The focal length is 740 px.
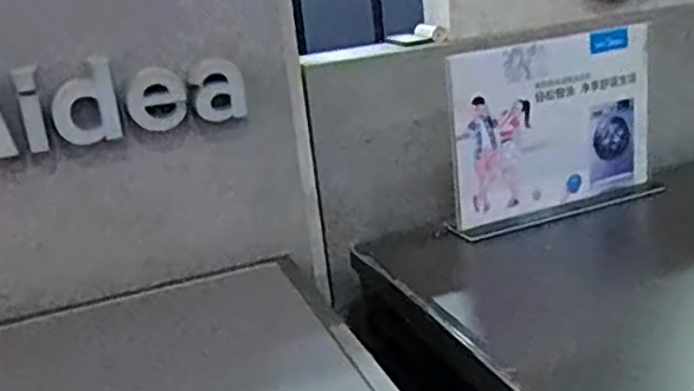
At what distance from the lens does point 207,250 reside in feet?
3.041

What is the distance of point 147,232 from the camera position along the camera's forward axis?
894mm

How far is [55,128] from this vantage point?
0.807m

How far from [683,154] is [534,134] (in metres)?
0.392

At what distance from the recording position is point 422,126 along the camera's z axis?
3.250 ft

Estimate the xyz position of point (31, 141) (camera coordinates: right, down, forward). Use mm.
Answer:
(-341, -58, 799)

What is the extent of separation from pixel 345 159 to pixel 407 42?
186 millimetres

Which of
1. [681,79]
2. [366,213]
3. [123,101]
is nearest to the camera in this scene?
[123,101]

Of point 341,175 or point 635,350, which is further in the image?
point 635,350

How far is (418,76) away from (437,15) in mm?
109

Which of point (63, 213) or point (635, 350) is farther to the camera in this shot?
point (635, 350)

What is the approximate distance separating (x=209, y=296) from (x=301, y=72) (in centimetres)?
29.4

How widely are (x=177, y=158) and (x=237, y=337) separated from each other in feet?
0.753

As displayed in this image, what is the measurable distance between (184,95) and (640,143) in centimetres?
58.4

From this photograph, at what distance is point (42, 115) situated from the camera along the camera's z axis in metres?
0.800

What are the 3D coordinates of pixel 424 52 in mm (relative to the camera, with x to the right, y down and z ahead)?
(102, -187, 973)

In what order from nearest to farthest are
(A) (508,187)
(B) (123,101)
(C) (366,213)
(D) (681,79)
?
1. (B) (123,101)
2. (A) (508,187)
3. (C) (366,213)
4. (D) (681,79)

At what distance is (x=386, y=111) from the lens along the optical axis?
975mm

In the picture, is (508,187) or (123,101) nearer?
(123,101)

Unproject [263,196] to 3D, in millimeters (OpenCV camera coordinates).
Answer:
(-104, 1, 926)

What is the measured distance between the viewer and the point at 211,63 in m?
0.849

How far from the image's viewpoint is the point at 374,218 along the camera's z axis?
101.1 cm

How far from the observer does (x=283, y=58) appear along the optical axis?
88.8cm
